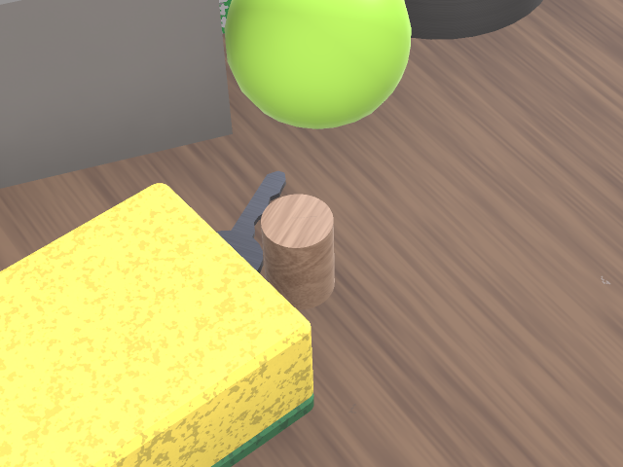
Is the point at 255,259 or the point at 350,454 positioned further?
the point at 255,259

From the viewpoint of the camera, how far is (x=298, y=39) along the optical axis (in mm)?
399

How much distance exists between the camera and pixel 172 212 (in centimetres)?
36.3

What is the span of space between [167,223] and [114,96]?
7.2cm

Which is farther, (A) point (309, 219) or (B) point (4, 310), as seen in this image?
(A) point (309, 219)

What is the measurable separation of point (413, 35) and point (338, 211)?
0.308 ft

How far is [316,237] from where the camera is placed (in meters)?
0.37

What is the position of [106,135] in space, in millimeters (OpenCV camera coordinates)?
(-70, -33, 424)

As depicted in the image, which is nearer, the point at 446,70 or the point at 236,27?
the point at 236,27

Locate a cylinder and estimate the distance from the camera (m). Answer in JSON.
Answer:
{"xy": [299, 249], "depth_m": 0.367}

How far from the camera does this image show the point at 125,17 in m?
0.39

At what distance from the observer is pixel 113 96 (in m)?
0.41

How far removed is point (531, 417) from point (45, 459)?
140mm

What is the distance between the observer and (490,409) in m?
0.36

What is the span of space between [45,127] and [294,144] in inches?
3.39

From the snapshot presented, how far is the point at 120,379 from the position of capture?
1.063 feet

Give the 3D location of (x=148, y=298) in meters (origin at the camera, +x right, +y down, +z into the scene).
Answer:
(-0.045, 0.018, 0.342)

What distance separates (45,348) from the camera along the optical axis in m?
0.33
